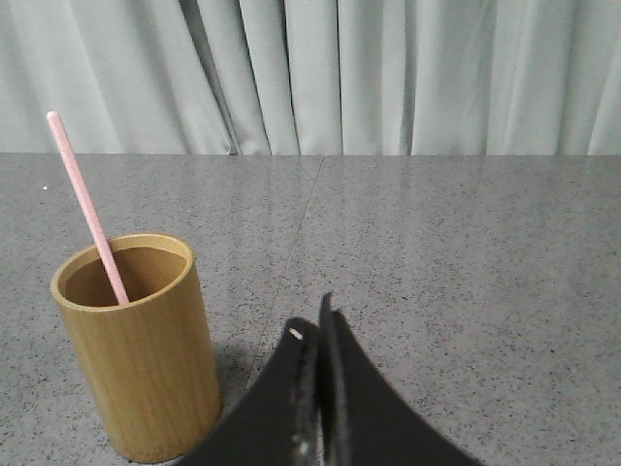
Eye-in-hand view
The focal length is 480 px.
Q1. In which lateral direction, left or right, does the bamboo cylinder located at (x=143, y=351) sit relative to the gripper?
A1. left

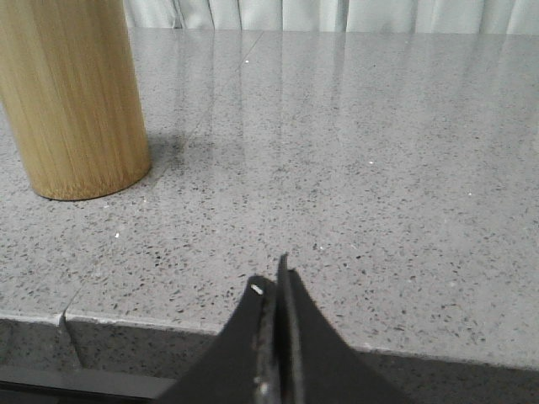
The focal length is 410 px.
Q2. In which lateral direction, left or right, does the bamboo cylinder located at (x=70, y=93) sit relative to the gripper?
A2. left

